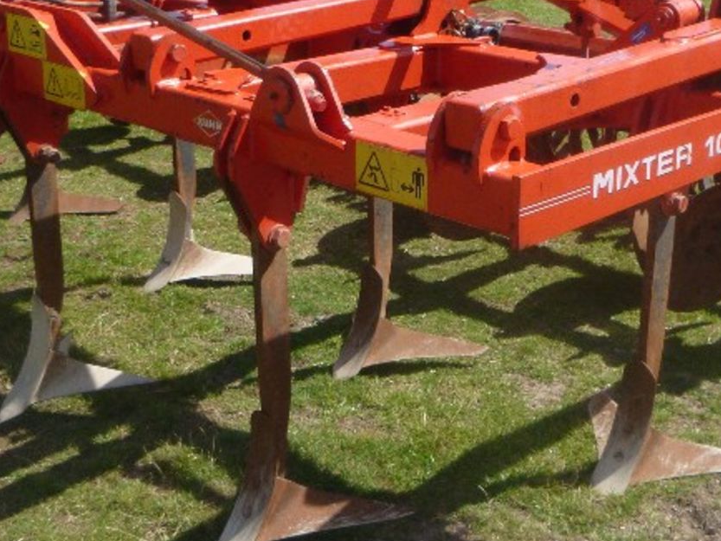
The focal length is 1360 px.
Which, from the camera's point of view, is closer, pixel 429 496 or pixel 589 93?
pixel 589 93

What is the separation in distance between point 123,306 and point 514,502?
2003mm

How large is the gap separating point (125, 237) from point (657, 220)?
2965mm

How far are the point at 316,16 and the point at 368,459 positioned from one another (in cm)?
147

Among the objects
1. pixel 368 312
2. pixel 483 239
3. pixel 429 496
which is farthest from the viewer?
pixel 483 239

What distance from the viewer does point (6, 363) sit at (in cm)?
475

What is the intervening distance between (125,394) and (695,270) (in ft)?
6.64

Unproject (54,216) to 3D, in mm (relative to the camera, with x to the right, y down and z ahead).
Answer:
(-958, -170, 4280)

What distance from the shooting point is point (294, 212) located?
351cm

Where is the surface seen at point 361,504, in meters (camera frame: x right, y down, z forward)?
(0.00, 0.62, 3.69)

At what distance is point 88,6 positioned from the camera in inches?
170

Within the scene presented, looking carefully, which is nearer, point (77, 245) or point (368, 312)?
point (368, 312)

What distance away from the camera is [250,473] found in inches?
141

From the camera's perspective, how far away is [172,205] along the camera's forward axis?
5372 mm

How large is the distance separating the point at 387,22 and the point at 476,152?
1.91 meters

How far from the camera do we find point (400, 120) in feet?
11.9

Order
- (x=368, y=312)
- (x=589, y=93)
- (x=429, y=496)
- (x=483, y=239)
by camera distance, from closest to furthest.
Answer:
(x=589, y=93), (x=429, y=496), (x=368, y=312), (x=483, y=239)

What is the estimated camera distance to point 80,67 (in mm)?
3875

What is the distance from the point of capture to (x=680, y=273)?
4827 millimetres

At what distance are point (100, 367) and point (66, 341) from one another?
0.49 ft

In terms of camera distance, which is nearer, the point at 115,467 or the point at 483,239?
the point at 115,467

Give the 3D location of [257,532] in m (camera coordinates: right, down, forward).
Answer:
(-0.26, 0.66, 3.52)

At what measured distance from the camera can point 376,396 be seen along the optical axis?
4.40 metres
